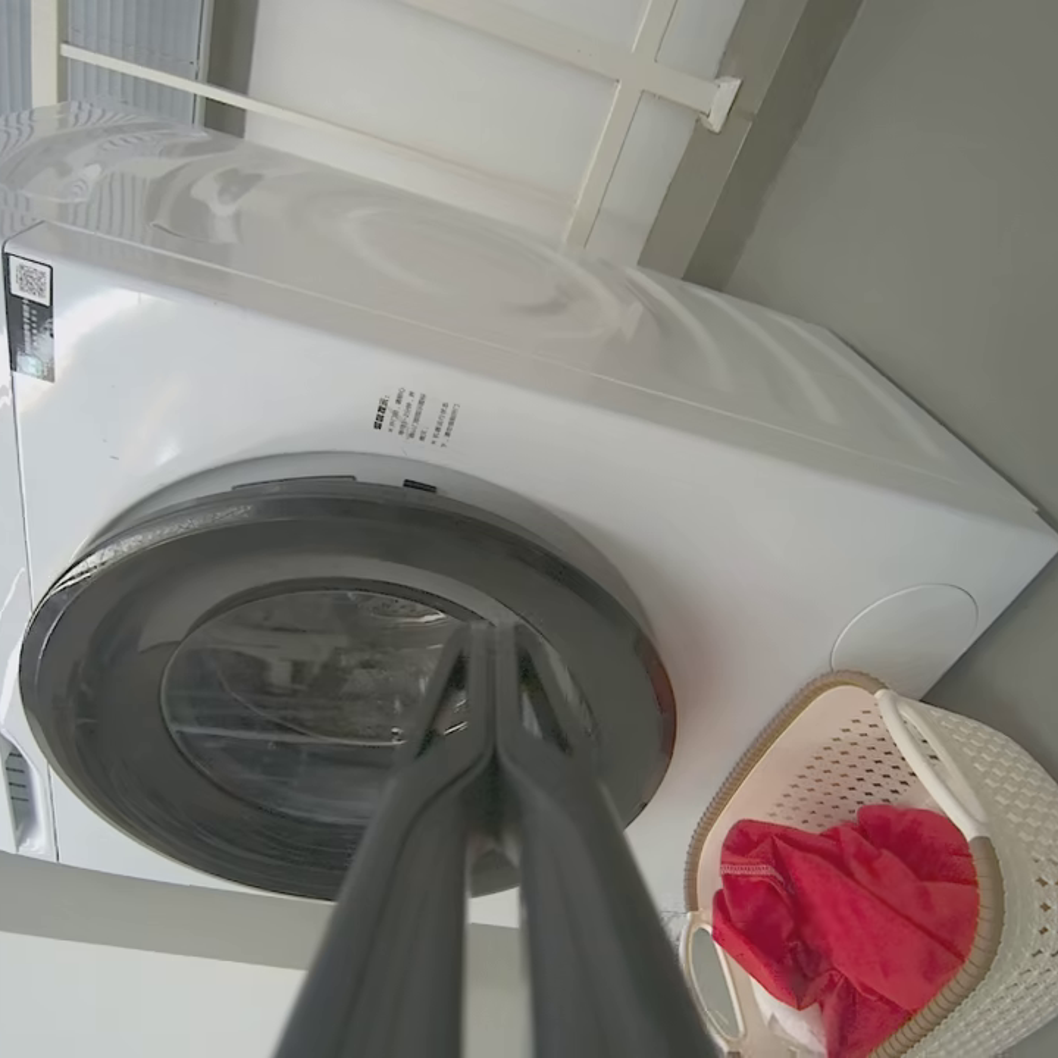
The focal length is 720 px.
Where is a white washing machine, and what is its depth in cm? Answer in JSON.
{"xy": [266, 428], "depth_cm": 42.0}
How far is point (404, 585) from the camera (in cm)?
43.9
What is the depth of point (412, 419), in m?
0.416
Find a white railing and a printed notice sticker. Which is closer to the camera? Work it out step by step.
White railing: at (625, 63), depth ≈ 97.9 cm
Printed notice sticker: at (416, 416), depth ≈ 41.5 cm
Compare the depths: 41.5 < 97.9
Answer: printed notice sticker
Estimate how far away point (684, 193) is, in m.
1.088
